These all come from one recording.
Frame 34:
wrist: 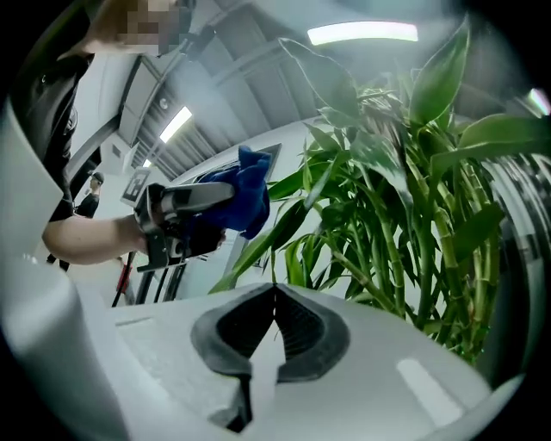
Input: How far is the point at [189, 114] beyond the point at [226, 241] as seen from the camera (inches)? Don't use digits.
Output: twenty inches
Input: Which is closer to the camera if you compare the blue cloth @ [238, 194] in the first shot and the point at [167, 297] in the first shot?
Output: the blue cloth @ [238, 194] in the first shot
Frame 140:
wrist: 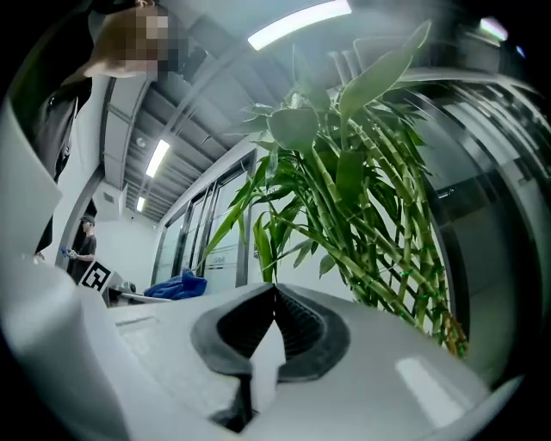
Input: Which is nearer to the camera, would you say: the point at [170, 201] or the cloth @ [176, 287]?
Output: the cloth @ [176, 287]
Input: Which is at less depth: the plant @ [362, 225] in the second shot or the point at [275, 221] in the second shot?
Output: the plant @ [362, 225] in the second shot
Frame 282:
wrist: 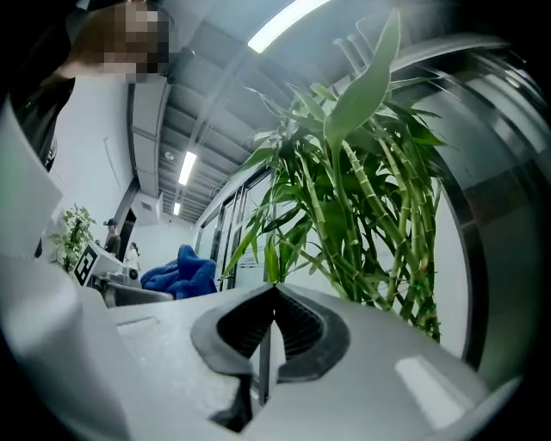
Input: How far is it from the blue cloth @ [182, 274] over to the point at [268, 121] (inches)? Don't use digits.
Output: ninety-six inches
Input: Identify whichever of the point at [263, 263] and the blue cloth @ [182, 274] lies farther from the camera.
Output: the point at [263, 263]
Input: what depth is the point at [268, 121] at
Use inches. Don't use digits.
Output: seventy-three inches
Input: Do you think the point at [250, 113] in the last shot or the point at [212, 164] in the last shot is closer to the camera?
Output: the point at [250, 113] in the last shot
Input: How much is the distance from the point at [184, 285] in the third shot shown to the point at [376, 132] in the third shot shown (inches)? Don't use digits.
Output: seventeen inches
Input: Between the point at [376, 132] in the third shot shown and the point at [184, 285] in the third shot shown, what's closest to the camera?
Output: the point at [184, 285] in the third shot shown
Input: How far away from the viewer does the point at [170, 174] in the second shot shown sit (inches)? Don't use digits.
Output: one hundred one inches
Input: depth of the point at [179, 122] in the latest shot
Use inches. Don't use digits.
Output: sixty-seven inches
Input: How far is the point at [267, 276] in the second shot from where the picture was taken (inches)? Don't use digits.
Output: ten inches
